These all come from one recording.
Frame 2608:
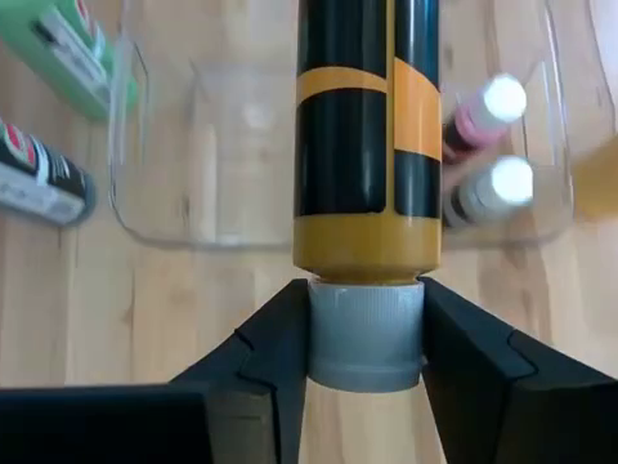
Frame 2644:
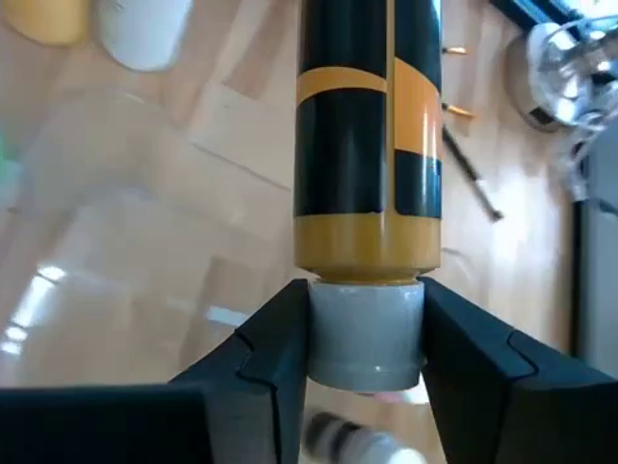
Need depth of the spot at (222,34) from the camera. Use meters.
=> 0.332 meters
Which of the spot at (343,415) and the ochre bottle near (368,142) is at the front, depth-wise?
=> The ochre bottle near (368,142)
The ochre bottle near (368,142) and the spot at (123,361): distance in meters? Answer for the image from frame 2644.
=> 0.237 meters
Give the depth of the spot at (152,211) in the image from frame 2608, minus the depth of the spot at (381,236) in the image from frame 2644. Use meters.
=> 0.237 meters
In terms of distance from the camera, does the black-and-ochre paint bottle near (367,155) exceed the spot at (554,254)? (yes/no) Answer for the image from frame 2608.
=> No
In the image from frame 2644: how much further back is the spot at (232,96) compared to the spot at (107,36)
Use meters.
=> 0.051 meters
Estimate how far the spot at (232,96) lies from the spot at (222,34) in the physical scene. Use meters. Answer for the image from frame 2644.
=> 0.052 meters
